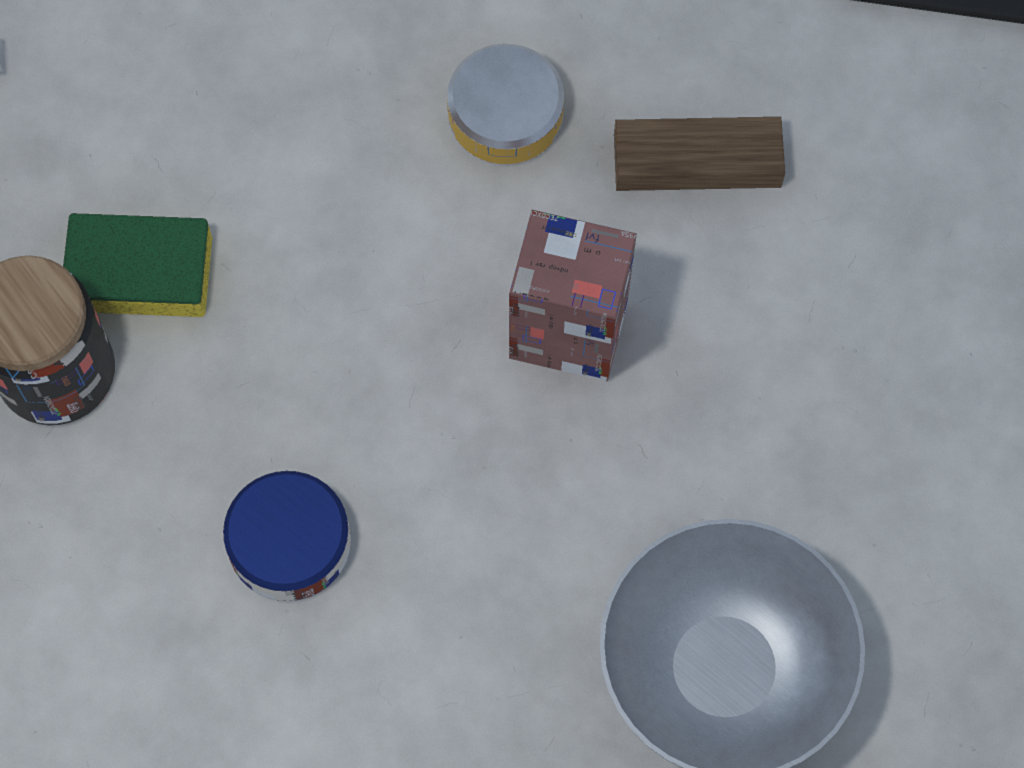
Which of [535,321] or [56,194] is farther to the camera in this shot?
[56,194]

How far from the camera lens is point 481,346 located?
1666 mm

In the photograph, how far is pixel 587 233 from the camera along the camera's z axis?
1.56 metres

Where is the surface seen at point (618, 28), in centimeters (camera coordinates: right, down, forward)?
(8.0, -26.6, 175.2)

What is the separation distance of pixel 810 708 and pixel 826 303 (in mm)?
300

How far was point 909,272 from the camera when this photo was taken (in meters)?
1.69

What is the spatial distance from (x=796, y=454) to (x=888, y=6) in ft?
1.20

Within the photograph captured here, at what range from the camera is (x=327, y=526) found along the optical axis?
1584mm

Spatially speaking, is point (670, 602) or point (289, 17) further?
point (289, 17)

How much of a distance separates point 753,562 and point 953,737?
0.18 m

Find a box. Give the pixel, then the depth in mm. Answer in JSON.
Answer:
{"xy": [570, 294], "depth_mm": 1544}

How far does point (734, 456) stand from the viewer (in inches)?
64.52

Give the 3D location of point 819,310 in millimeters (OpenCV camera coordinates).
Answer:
(220, -53, 1676)

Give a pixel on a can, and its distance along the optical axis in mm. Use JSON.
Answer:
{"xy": [287, 535], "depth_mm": 1582}

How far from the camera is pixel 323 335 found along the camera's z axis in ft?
5.47

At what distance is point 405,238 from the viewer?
1694 mm

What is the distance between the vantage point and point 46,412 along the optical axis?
1613mm

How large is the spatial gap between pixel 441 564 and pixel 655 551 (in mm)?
154
